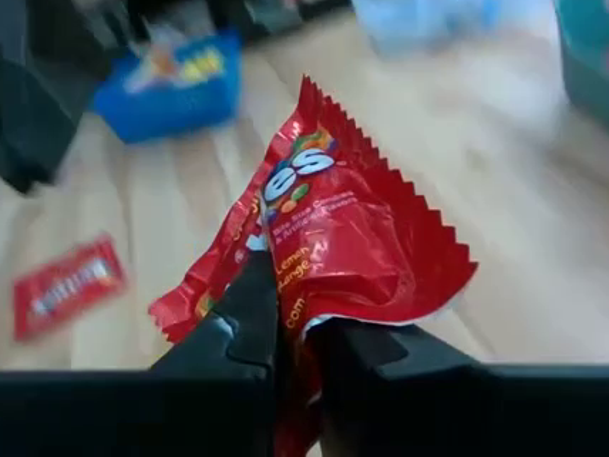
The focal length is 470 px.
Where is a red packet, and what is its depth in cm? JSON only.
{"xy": [56, 292], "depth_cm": 33.8}
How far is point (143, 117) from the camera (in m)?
0.48
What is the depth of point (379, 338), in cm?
6.7
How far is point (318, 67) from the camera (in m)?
0.52
